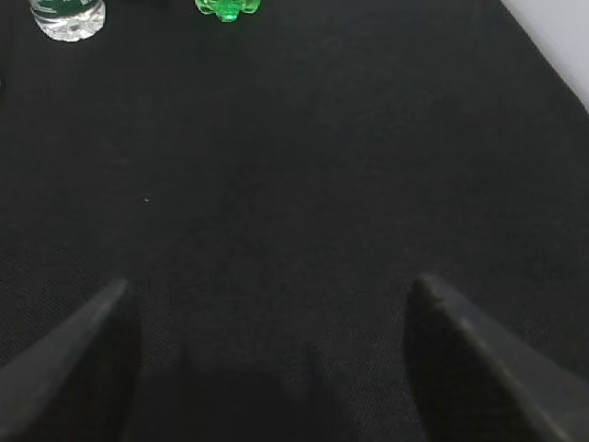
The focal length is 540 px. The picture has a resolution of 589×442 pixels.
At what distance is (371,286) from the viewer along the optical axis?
291mm

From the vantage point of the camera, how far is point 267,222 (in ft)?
1.018

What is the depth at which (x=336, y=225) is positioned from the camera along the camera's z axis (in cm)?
31.2

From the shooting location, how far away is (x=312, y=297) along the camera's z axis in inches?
11.23

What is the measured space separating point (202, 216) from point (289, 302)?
0.238 feet

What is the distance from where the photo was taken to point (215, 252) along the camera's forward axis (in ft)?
0.973

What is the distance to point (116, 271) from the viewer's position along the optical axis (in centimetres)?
28.5

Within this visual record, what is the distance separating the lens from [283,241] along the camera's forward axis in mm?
303

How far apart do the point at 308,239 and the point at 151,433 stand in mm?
127

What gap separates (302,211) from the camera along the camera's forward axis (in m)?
0.316

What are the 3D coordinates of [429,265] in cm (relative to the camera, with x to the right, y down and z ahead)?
(7.5, 2.5, 30.2)

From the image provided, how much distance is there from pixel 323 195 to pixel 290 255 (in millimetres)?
46

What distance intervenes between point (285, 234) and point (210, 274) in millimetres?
49

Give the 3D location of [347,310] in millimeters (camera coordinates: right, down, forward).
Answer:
(27, 47, 283)

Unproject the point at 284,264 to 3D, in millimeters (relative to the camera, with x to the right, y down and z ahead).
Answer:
(-5, 24, 295)

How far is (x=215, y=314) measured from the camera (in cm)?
27.7
